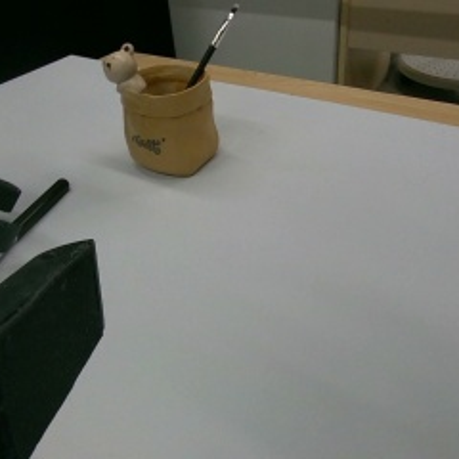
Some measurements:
Operator: Quick check: width of the tan cup?
Robot: roughly 7.5 centimeters
Operator: How far off is the tan cup from whoever took this picture?
Robot: roughly 33.9 centimeters
